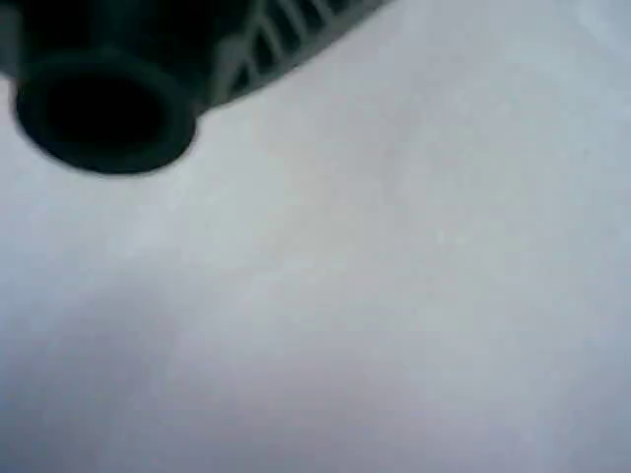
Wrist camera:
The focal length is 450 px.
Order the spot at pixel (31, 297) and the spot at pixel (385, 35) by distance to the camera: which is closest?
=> spot at pixel (385, 35)
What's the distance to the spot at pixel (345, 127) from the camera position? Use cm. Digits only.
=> 16.0
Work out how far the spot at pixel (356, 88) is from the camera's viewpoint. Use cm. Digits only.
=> 15.3
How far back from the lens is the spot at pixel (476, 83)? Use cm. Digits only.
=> 15.1
